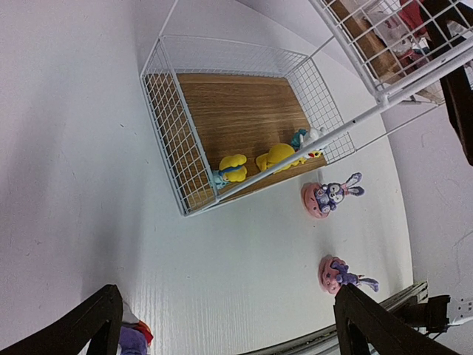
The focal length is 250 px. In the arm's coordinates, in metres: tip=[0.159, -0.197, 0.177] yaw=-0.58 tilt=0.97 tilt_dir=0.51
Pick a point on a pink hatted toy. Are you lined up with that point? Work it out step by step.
Pink hatted toy: pixel (334, 275)
Going straight down, the gripper lands at: (132, 278)
Gap right in the picture ≈ 0.290 m
Gap up in the picture ≈ -0.004 m
Picture right, in the arm's axes = (cos(yaw), sin(yaw)) = (cos(-0.58), sin(-0.58)) = (0.836, -0.548)
Picture up, in the arm's axes = (-sin(yaw), cos(yaw)) = (0.548, 0.836)
Move = gap right × picture right + gap up × picture up = 0.290 × (0.836, -0.548) + (-0.004) × (0.548, 0.836) = (0.240, -0.162) m
Goal = tip + move = (0.159, -0.197) + (0.240, -0.162) = (0.399, -0.359) m
Distance to move = √(0.240² + (-0.162)²) = 0.290 m
Lined up (within 0.02 m)? 0.290 ≥ 0.02, so no
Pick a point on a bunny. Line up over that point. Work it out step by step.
Bunny: pixel (330, 194)
Going straight down, the gripper lands at: (132, 278)
Gap right in the picture ≈ 0.284 m
Gap up in the picture ≈ 0.126 m
Picture right, in the arm's axes = (cos(yaw), sin(yaw)) = (cos(-0.58), sin(-0.58)) = (0.836, -0.548)
Picture up, in the arm's axes = (-sin(yaw), cos(yaw)) = (0.548, 0.836)
Move = gap right × picture right + gap up × picture up = 0.284 × (0.836, -0.548) + 0.126 × (0.548, 0.836) = (0.306, -0.050) m
Goal = tip + move = (0.159, -0.197) + (0.306, -0.050) = (0.465, -0.247) m
Distance to move = √(0.306² + (-0.050)²) = 0.310 m
Lined up before moving (within 0.02 m)? 0.310 ≥ 0.02, so no
